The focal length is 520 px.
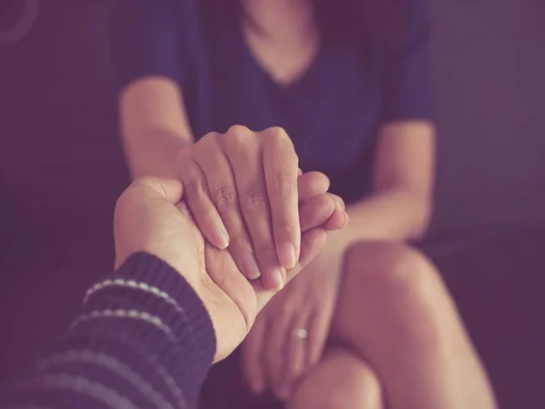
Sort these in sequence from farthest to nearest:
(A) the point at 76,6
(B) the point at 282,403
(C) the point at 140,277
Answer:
(A) the point at 76,6
(B) the point at 282,403
(C) the point at 140,277

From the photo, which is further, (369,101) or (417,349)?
(369,101)

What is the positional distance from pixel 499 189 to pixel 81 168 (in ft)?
2.54

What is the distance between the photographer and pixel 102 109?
89 centimetres

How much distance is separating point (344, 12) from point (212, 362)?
22.4 inches

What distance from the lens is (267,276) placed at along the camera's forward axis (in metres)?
0.40

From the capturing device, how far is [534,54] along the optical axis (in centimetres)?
96

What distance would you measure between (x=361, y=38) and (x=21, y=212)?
64 centimetres

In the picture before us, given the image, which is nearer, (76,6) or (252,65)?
(252,65)

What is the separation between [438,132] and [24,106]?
0.73 meters

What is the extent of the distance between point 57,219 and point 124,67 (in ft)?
1.20

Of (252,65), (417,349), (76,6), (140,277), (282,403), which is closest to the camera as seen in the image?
(140,277)

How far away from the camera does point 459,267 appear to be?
0.84 m

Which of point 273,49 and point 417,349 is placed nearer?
point 417,349

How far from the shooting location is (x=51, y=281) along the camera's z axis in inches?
32.6

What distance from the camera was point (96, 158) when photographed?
2.96ft

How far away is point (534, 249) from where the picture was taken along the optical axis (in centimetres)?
89

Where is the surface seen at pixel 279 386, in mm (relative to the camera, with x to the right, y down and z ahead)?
(7, 186, 535)

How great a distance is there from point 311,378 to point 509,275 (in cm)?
47

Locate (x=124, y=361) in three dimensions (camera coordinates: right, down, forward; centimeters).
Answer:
(-8, 9, 29)

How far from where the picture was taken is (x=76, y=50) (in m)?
0.88

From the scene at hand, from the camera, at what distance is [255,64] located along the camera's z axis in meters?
0.70

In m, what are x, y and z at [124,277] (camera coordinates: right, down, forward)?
(-0.09, 0.05, 0.33)
